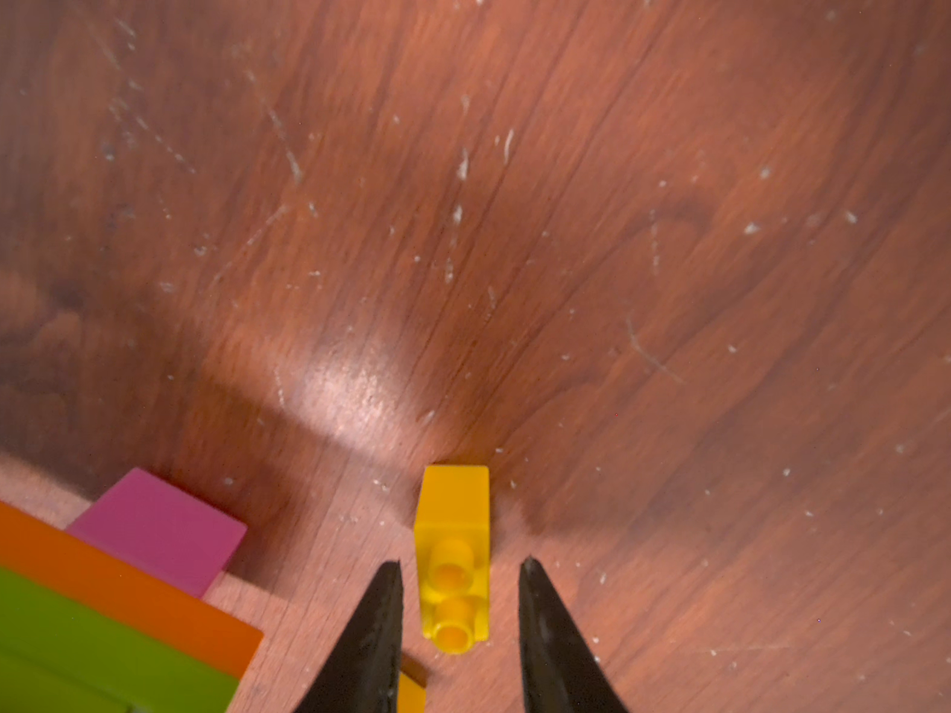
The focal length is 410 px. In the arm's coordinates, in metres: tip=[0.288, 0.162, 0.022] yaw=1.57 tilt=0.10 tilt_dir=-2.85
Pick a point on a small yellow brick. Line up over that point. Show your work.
Small yellow brick: pixel (453, 520)
Where the gripper would land: (466, 586)
Error right in the image ≈ -0.003 m
Error up in the image ≈ 0.021 m
Image right, in the arm's axes = (cos(yaw), sin(yaw)) = (cos(1.57), sin(1.57)) = (0.001, 1.000)
Image up, in the arm's axes = (-sin(yaw), cos(yaw)) = (-1.000, 0.001)
Move = error right × image right + error up × image up = -0.003 × (0.001, 1.000) + 0.021 × (-1.000, 0.001) = (-0.021, -0.003) m
Target = tip + move = (0.288, 0.162) + (-0.021, -0.003) = (0.267, 0.159) m
Length of the move = √((-0.021)² + (-0.003)²) = 0.021 m
Already lined up (within 0.02 m)? 0.021 ≥ 0.02, so no
